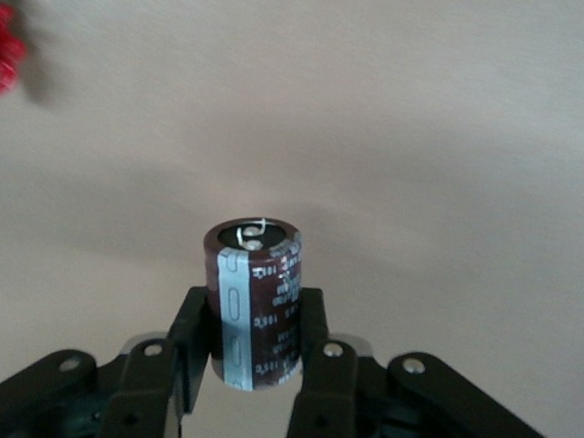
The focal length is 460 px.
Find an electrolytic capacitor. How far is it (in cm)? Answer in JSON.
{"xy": [253, 296], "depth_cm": 13.7}
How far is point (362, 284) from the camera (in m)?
0.233
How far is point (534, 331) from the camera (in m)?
0.245
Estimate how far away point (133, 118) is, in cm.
20.8
